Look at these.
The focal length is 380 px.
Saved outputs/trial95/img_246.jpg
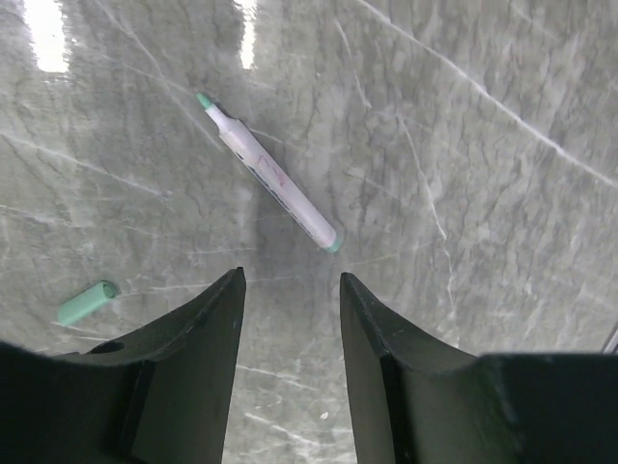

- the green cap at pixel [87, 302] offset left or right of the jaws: left 11.6cm
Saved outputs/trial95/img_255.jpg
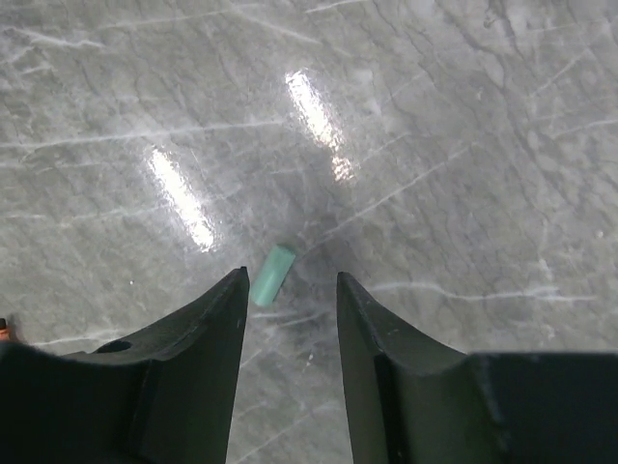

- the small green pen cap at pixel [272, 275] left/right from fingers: left 1.2cm
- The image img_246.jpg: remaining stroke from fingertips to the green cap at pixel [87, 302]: 2.0cm
